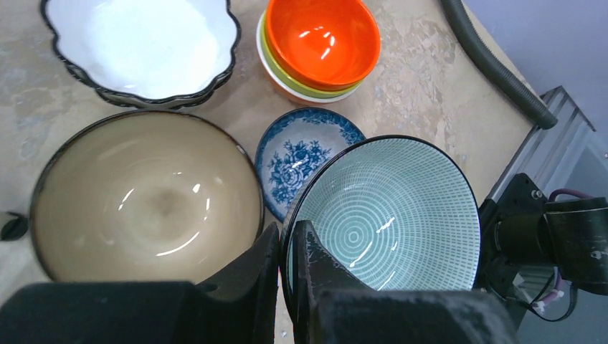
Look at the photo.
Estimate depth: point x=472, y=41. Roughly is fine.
From the lens, point x=472, y=41 is about 45 cm away.
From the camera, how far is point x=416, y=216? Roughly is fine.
The distance from the camera to point x=416, y=216 is 18 cm.
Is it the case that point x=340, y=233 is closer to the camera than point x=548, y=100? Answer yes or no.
yes
